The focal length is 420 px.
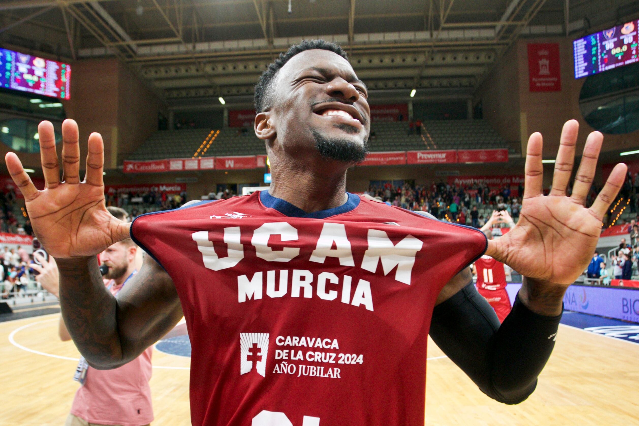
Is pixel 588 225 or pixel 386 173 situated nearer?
pixel 588 225

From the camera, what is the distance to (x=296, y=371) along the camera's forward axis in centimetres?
119

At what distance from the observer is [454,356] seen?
1.51 metres

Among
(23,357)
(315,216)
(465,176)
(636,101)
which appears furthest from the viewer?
(465,176)

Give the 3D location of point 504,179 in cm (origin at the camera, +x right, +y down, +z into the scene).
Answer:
(1073, -194, 2422)

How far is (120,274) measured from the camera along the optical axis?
343 centimetres

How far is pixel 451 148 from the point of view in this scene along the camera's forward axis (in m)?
23.1

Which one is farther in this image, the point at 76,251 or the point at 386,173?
the point at 386,173

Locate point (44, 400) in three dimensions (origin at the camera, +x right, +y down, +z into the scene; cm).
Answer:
(-350, 238, 532)

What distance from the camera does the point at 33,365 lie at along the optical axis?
275 inches

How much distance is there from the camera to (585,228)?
1.21m

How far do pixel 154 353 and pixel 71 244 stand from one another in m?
7.31

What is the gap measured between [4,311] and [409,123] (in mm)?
21816

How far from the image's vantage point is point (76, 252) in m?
1.33

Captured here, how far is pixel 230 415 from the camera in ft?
3.88

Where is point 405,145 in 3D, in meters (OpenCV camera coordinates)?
(4.89, -3.83, 23.89)

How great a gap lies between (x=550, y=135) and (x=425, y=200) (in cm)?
712

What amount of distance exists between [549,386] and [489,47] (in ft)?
70.4

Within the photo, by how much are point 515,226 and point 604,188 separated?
0.86 feet

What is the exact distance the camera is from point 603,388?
18.3 ft

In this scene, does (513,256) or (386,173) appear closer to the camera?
(513,256)

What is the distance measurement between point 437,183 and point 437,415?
2103 centimetres

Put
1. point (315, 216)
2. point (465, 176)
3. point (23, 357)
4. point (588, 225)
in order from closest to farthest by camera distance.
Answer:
point (588, 225)
point (315, 216)
point (23, 357)
point (465, 176)
